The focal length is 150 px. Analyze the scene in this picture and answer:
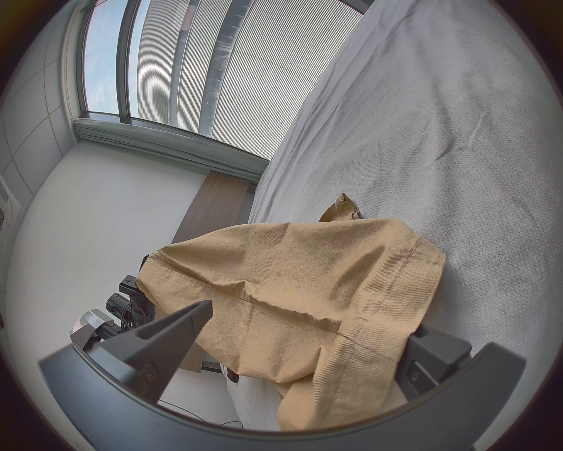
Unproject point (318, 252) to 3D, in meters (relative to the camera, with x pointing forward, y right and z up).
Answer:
(0.155, 0.039, -0.027)

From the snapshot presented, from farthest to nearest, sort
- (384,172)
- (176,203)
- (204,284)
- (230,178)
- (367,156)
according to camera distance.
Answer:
(230,178), (176,203), (204,284), (367,156), (384,172)

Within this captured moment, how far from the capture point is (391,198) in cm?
12.6

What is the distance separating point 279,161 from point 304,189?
0.49 m

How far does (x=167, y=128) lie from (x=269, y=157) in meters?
1.01

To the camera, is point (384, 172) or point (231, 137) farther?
point (231, 137)

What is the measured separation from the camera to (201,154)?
3.686 feet

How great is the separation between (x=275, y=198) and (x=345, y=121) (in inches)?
14.48

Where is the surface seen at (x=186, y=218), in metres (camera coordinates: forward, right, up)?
(1.016, -0.700, 0.059)

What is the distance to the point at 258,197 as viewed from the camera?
102.9cm

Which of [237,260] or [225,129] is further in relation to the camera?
[225,129]

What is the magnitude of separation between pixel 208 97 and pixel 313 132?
3.551ft

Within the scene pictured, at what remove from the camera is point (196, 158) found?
116.4 centimetres

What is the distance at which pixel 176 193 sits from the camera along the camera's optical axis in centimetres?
114.0

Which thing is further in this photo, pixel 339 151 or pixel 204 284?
pixel 339 151

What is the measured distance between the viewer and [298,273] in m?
0.16

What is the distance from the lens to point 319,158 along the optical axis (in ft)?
0.99

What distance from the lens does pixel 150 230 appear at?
90.3 cm

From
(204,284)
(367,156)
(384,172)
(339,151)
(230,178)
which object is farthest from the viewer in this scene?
(230,178)

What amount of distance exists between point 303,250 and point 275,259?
0.04 metres

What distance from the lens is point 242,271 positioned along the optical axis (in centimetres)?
20.0

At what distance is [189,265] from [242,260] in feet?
0.29

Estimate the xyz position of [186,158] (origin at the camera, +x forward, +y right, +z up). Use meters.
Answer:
(1.161, -0.843, 0.598)
